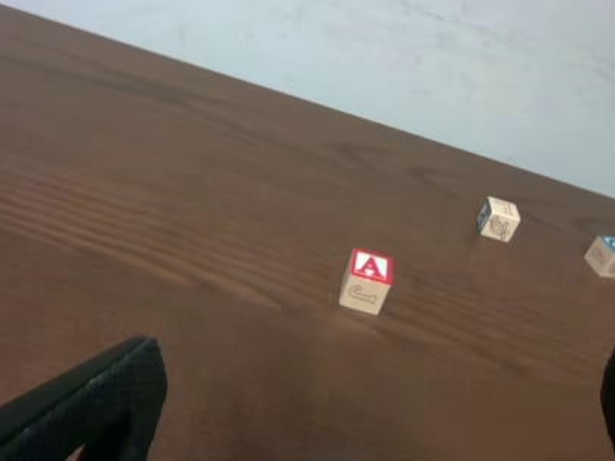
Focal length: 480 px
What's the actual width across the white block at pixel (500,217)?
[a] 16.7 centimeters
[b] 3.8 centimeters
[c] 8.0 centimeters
b
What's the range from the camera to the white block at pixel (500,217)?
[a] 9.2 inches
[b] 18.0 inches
b
